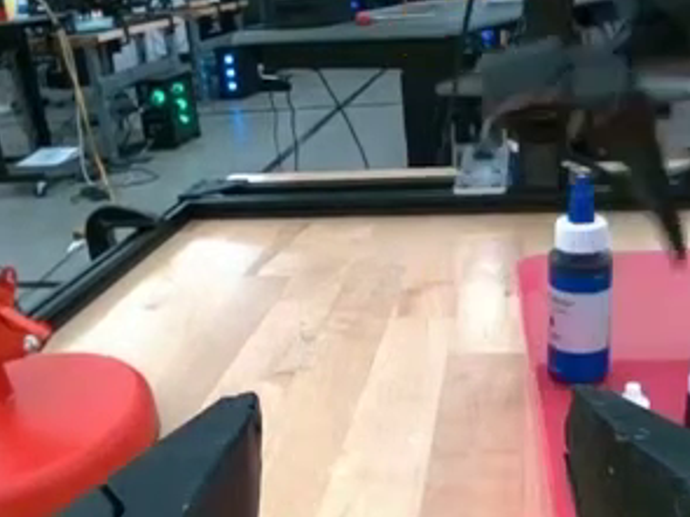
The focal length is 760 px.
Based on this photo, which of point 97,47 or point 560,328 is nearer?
point 560,328

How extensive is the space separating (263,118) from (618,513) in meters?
4.240

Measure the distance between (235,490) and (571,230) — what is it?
349mm

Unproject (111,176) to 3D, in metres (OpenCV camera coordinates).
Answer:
(-1.025, -0.357, 3.314)

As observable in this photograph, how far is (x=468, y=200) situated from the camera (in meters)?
0.742

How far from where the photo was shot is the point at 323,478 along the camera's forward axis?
37.7 centimetres

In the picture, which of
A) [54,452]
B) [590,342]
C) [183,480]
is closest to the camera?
[183,480]

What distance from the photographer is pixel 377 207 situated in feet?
2.500

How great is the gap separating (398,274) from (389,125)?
2.968 m

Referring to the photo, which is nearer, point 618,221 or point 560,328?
point 560,328

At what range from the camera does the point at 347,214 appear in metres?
0.771

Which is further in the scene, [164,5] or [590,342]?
[164,5]

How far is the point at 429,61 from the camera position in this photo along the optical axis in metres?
1.167

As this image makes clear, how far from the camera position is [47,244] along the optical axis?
2.674 metres

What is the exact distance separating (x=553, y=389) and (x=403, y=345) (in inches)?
4.20

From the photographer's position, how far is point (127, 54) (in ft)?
12.384

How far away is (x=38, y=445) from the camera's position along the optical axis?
378 millimetres

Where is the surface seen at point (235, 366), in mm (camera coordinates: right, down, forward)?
(-73, 71, 498)

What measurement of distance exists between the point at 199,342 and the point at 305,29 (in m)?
0.988

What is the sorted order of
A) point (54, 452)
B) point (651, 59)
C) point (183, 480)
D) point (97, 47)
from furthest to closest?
point (97, 47), point (54, 452), point (651, 59), point (183, 480)

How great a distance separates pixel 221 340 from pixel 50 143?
3.472 m

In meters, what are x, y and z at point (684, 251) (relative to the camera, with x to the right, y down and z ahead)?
(0.144, -0.003, 0.321)

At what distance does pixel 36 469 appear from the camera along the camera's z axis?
36.1 cm
